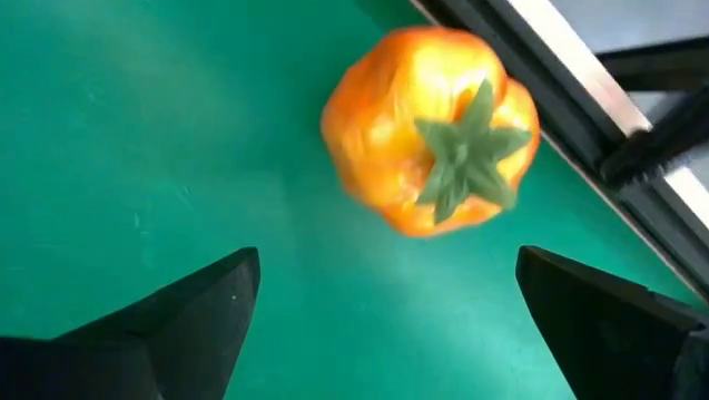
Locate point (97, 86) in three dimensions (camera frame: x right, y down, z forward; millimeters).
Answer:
(-113, -50, 160)

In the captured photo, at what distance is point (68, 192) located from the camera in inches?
6.65

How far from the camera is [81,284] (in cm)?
18.0

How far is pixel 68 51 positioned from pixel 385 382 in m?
0.23

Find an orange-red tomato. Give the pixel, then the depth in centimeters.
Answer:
(426, 126), 11.6 centimeters

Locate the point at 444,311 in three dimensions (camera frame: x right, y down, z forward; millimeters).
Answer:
(53, 65, 209)

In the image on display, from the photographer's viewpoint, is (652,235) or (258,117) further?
(652,235)

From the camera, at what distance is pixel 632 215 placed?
0.21 m

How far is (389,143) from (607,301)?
7.4 cm

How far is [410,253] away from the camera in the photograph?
19.8 centimetres

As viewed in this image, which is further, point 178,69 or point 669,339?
point 178,69

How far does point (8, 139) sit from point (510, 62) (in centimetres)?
22.9

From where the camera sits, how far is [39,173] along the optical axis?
166 millimetres

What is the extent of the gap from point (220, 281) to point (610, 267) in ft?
0.76

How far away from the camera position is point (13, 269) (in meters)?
0.17

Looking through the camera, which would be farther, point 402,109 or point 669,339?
point 402,109

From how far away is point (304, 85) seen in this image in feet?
0.56

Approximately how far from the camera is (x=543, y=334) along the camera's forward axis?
0.09 m
